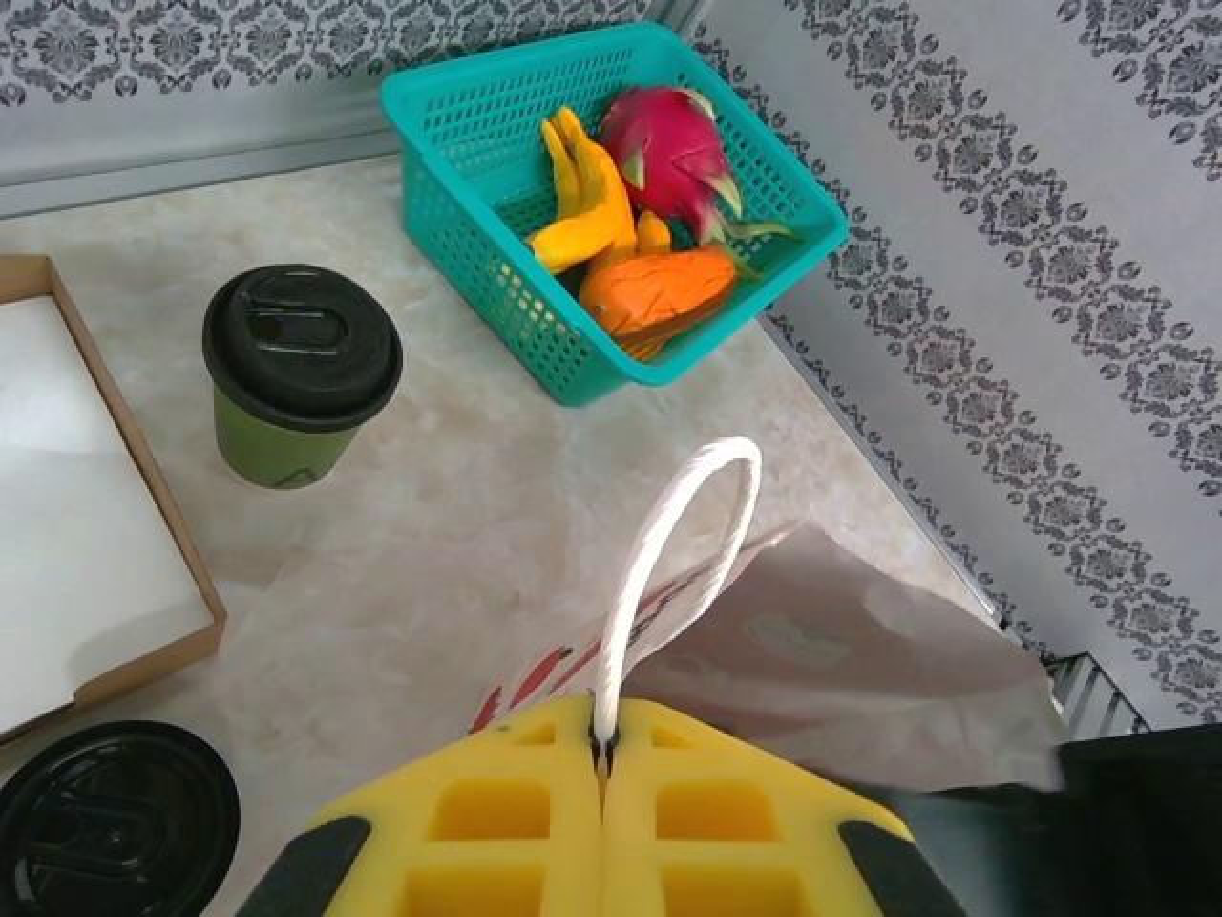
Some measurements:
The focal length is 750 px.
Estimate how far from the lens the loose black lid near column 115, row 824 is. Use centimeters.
Approximately 30.5 cm.
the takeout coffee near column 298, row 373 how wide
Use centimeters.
Somewhere near 8.4 cm.
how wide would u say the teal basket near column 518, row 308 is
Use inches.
Approximately 10.5 in.
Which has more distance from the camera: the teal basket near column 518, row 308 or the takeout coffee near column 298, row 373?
The teal basket is farther.
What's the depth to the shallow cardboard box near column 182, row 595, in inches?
Somewhere near 13.7 in.
